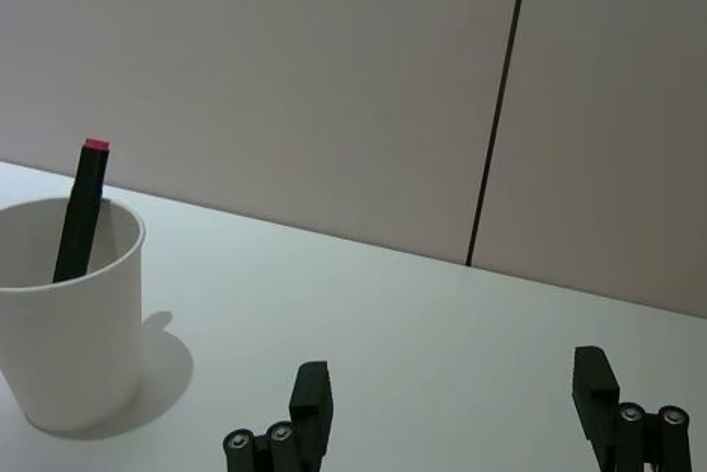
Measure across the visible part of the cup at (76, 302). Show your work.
Real size ≈ 13.2 cm
Endpoints: (25, 202), (127, 402)
Apparent size = √((127 - 25)² + (402 - 202)²) = 225 px
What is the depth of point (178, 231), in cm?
52.5
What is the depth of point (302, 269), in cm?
50.4
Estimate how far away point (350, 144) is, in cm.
50.2
